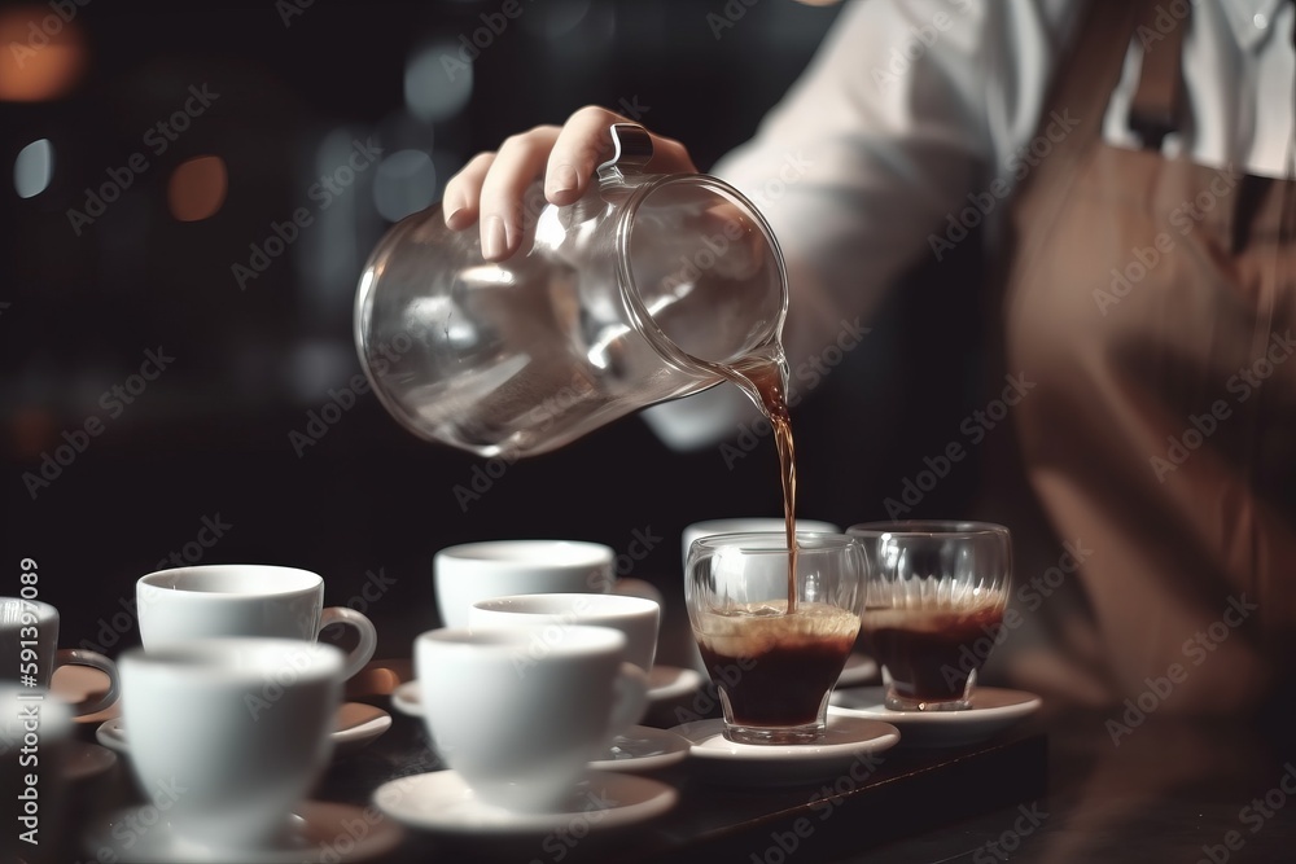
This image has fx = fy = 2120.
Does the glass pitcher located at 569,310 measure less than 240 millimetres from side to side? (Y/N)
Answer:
Y
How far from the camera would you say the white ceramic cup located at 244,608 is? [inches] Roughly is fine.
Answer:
about 32 inches
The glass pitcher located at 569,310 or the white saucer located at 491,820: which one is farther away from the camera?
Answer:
the glass pitcher
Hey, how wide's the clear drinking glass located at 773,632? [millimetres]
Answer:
about 67 millimetres
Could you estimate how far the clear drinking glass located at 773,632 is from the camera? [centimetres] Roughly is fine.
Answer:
about 85 centimetres
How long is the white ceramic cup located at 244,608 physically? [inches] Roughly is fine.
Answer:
about 4 inches
